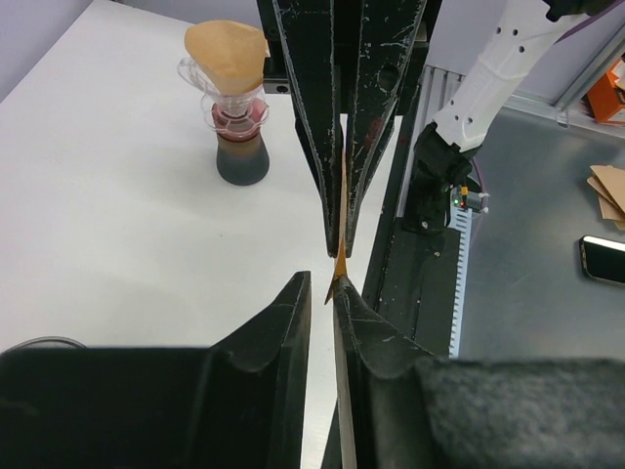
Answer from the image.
- How far is the spot at (424, 55) from me, looking through this camera (inches)? Round it. Say it as you would aloud.
- six inches
- Depth-wise, which is further back, the spot at (291, 341) or the spot at (496, 424)?
- the spot at (291, 341)
- I'd like to know how much farther the spot at (144, 72) is than the spot at (490, 76) from where the camera is. Report lengths in inches. Round it. Say it as you would aloud.
- eleven inches
- How far from the camera would you say the spot at (30, 176) is (inches)? Round it. Say it as you would aloud.
- twenty-four inches
- Estimate how far from the lens the spot at (457, 175) is. Report lengths in inches. Round it. Say it as you would aloud.
- twenty-two inches
